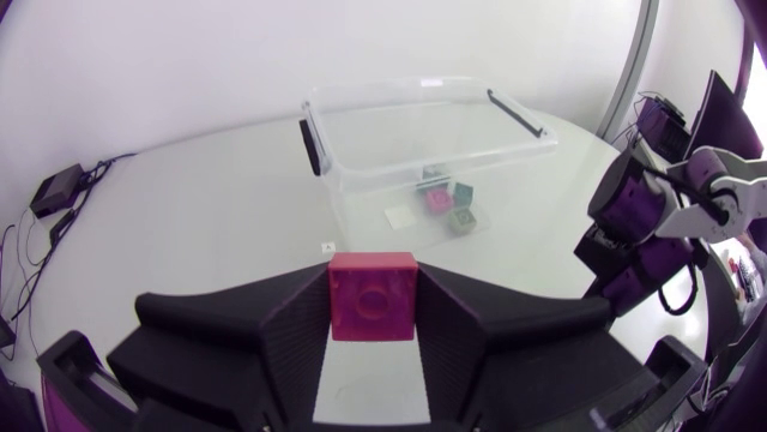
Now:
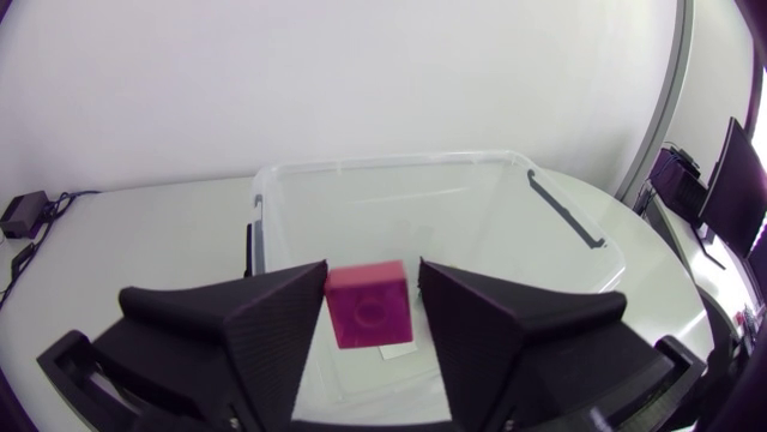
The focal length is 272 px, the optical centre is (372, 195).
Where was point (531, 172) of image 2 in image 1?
[490, 91]
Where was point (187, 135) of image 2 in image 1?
[222, 93]
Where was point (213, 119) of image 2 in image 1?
[244, 78]
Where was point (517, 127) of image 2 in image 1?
[497, 71]
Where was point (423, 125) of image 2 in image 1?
[415, 71]
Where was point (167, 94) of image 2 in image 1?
[203, 62]
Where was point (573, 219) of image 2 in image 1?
[522, 118]
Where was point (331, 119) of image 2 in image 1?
[340, 71]
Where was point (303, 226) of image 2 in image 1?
[333, 129]
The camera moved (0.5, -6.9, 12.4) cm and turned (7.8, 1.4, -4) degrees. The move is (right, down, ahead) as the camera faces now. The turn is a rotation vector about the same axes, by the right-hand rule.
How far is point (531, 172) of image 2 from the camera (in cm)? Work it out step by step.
Same point in image 1: (490, 91)
Lens distortion: too large to triangulate
Depth by eye ≈ 26.5 cm
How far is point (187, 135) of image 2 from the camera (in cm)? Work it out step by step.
Same point in image 1: (222, 93)
Lens distortion: too large to triangulate
Depth by eye ≈ 40.5 cm
